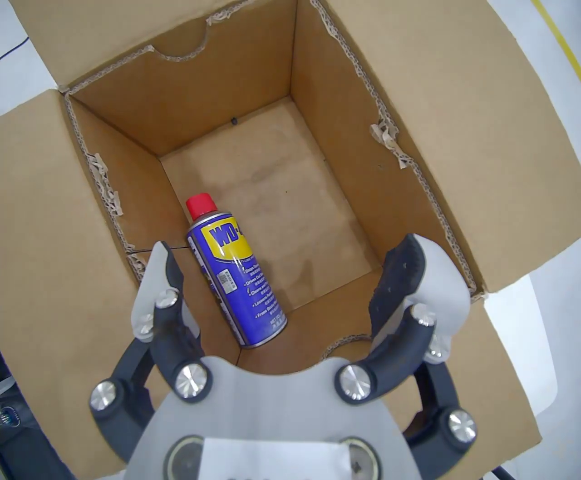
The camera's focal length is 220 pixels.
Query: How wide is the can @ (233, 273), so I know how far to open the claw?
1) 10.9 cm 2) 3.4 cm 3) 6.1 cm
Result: 3) 6.1 cm
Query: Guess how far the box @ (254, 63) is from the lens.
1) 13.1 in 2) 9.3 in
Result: 2) 9.3 in
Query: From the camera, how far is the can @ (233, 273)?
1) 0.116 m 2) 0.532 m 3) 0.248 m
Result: 3) 0.248 m
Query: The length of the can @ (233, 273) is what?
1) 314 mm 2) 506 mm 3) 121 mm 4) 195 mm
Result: 4) 195 mm
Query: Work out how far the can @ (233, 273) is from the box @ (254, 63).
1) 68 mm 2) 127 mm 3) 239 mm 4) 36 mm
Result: 3) 239 mm
